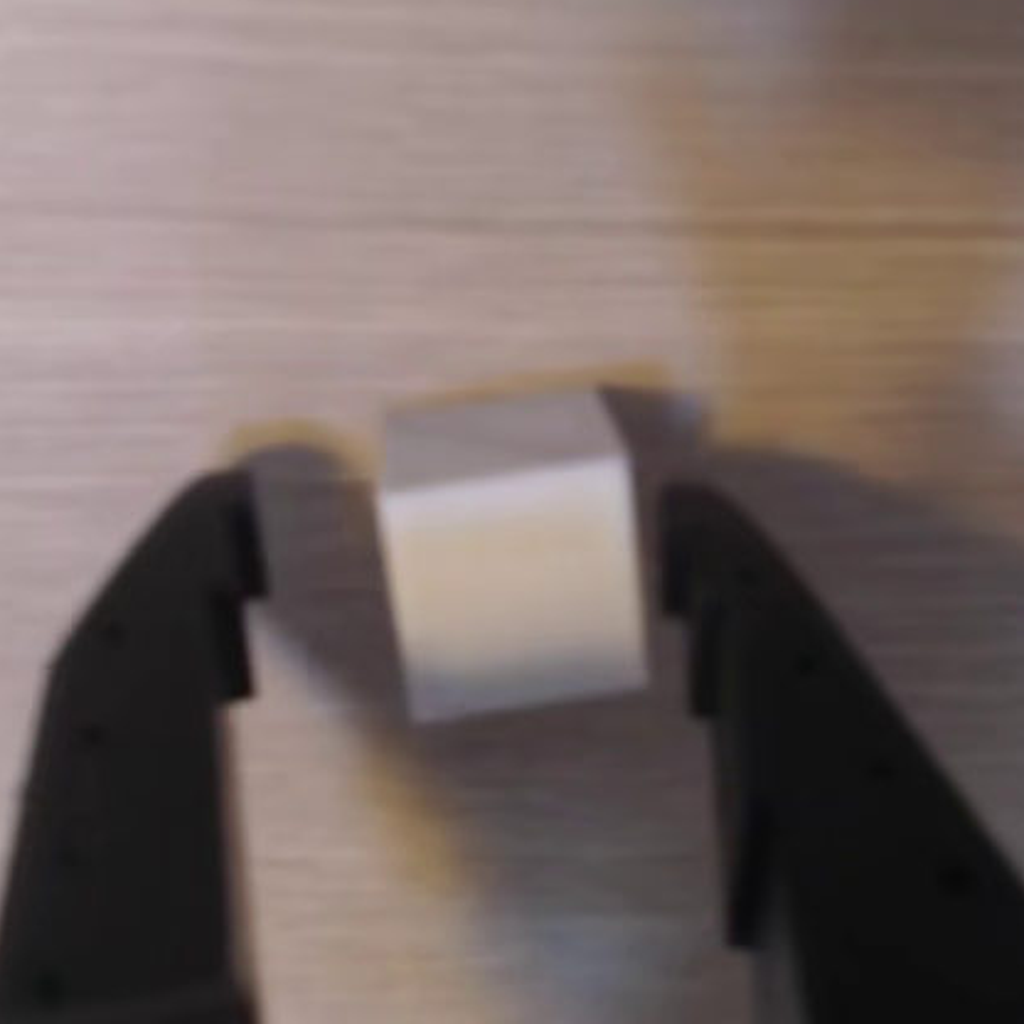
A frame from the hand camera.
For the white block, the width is 1.1 inches.
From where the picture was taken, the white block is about 3.8 inches away.
